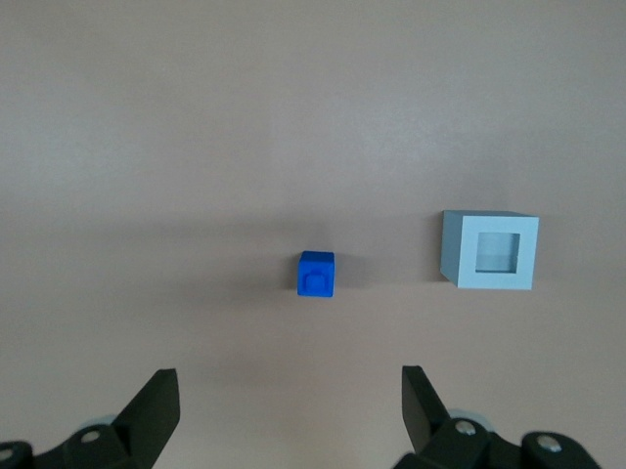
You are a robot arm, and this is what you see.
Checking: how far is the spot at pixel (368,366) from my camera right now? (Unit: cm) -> approximately 57.1 centimetres
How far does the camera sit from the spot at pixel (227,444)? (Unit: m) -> approximately 0.601 metres
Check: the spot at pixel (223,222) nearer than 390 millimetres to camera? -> nope
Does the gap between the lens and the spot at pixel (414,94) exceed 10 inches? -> yep
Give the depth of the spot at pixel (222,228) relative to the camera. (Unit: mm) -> approximately 544 millimetres
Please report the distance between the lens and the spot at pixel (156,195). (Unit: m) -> approximately 0.540 metres
